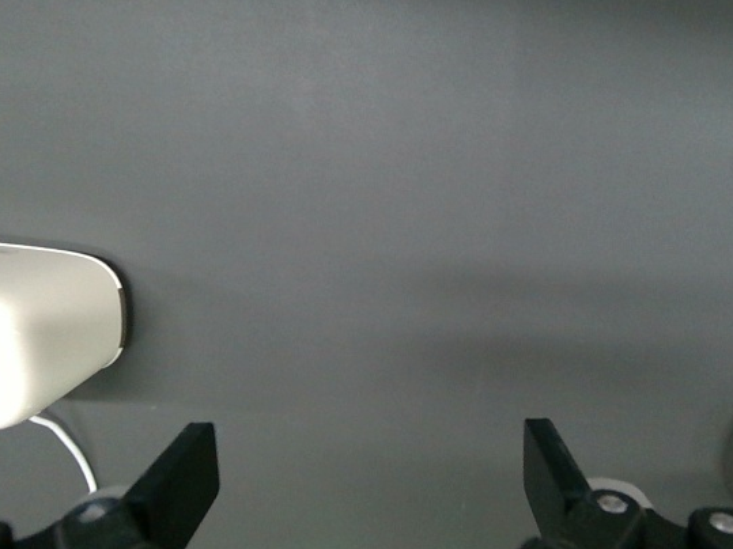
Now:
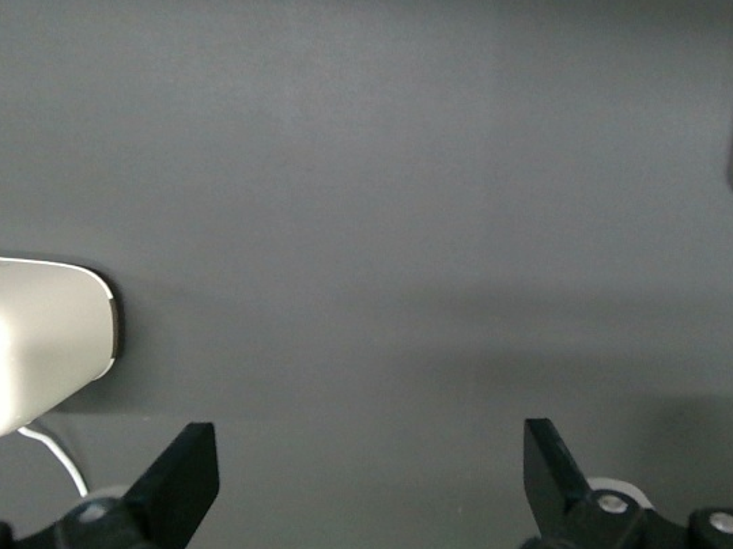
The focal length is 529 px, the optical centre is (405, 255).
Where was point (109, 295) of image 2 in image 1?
[118, 285]
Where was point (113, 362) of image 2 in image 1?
[121, 351]
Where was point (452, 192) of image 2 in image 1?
[467, 190]
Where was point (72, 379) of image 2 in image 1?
[81, 369]
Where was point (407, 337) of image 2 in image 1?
[416, 335]
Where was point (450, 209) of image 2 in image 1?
[465, 208]
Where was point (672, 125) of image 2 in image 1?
[693, 129]
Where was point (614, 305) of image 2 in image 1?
[625, 308]
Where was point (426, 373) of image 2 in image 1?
[434, 370]
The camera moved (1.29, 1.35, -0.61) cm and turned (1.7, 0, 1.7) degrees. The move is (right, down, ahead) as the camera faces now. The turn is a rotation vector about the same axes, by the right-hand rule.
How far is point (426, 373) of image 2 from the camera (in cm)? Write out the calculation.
In image 1: (434, 370)
Lens distortion: small
With the camera's turn undone = (434, 370) rotated by (-1.7, 0, -1.7) degrees = (438, 386)
Disparity in y = 386 - 373 = 13 px
Pixels from centre = 386 - 255 = 131 px
Depth = (focal length * move down - pixels from centre * move ahead) / disparity = (529 * 1.35 - 131 * (-0.61)) / 13 = (714.15 - (-79.91)) / 13 = 794.06 / 13 = 61.1 cm
